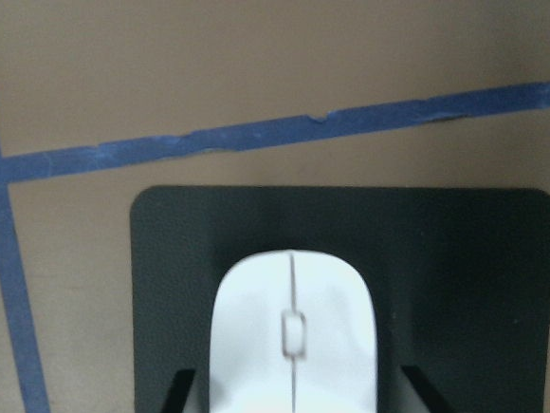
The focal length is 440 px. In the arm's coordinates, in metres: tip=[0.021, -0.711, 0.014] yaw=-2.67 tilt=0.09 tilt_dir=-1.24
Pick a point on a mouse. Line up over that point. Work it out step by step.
Mouse: at (294, 350)
Spot straight below the gripper: (296, 386)
Offset right in the image ≈ 0.000 m
Offset up in the image ≈ 0.013 m
Image right, in the arm's axes = (cos(yaw), sin(yaw)) = (cos(-2.67), sin(-2.67)) = (-0.891, -0.454)
Image up, in the arm's axes = (-sin(yaw), cos(yaw)) = (0.454, -0.891)
Move = offset right × image right + offset up × image up = 0.000 × (-0.891, -0.454) + 0.013 × (0.454, -0.891) = (0.006, -0.012) m
Goal = tip + move = (0.021, -0.711) + (0.006, -0.012) = (0.027, -0.723) m
Distance to move = √(0.006² + (-0.012)²) = 0.013 m
Lined up before moving (within 0.02 m)? 0.013 < 0.02, so yes
